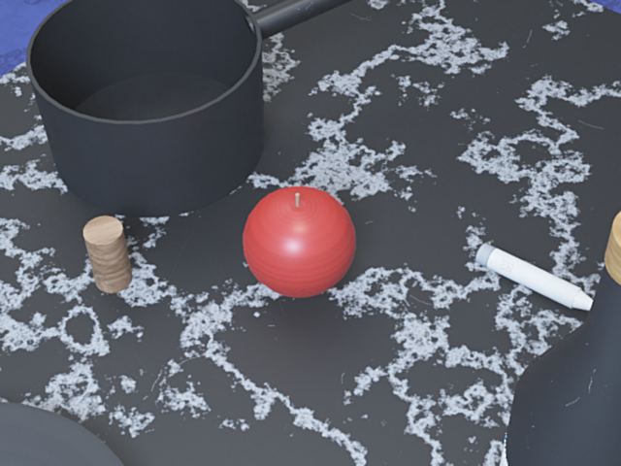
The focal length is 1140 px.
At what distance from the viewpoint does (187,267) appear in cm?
80.3

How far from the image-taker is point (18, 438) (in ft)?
2.267

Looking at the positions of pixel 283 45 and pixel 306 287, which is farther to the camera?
pixel 283 45

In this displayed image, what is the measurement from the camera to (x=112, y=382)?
0.738 m

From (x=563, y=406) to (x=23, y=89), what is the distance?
61.1cm

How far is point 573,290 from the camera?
762mm

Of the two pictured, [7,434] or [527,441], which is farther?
[7,434]

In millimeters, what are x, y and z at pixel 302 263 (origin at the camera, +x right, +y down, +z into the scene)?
(-5, 20, 735)

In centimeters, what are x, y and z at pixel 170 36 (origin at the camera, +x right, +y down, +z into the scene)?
(-11.3, -15.8, 91.5)

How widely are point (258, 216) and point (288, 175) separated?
12.0cm

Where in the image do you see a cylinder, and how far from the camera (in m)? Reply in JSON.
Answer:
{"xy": [108, 253], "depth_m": 0.759}

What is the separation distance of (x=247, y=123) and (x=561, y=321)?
262 millimetres

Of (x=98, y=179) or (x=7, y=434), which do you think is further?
(x=98, y=179)

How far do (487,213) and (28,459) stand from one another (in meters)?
0.366

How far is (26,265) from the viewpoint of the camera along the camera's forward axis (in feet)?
2.648

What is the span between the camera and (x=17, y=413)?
69.5 cm

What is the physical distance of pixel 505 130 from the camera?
2.927ft

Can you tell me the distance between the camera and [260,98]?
0.840m
